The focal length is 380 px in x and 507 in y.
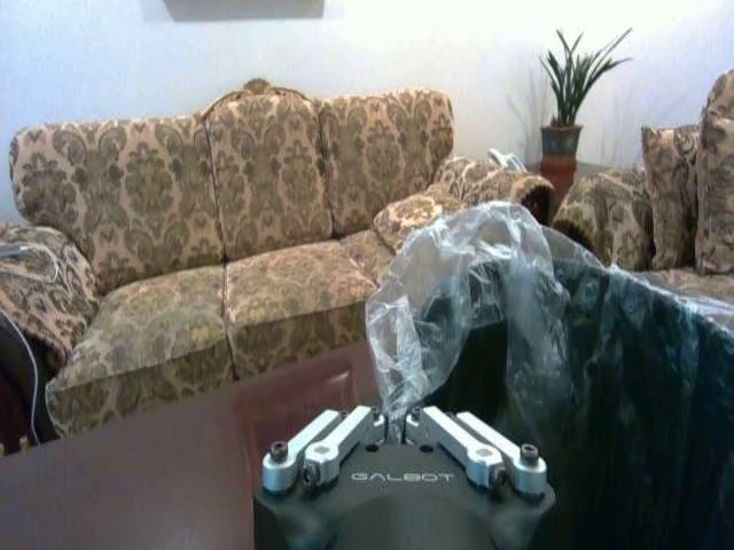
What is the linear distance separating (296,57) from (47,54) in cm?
108.7

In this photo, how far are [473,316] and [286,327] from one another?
1.113 metres

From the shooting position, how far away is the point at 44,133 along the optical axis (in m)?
1.453

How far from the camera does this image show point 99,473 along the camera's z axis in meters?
0.703

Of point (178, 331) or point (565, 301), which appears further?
point (178, 331)

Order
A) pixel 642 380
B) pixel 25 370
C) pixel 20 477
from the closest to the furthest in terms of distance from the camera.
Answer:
pixel 642 380 → pixel 20 477 → pixel 25 370

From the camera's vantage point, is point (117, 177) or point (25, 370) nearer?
point (25, 370)

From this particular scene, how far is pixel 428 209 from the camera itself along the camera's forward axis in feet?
5.540

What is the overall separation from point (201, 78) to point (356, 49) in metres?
0.830

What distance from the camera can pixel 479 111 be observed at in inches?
97.63

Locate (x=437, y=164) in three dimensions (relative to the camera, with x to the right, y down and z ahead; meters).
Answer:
(0.362, -0.468, 2.044)

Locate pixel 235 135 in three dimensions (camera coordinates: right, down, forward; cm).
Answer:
(-62.5, -49.0, 170.7)

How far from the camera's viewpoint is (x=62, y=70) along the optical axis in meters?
1.644

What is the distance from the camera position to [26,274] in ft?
3.959

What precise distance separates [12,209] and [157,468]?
5.417 feet

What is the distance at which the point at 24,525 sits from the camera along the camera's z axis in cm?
62.8

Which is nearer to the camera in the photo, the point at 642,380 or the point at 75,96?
the point at 642,380

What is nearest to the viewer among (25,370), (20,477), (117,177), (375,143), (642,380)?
(642,380)

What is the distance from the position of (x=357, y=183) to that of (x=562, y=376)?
170.1 cm

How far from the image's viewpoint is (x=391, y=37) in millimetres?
2149

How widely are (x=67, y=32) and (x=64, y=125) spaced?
0.376 metres

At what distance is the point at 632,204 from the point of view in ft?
4.571

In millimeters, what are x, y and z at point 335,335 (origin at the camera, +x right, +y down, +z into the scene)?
(-131, 156, 1352)
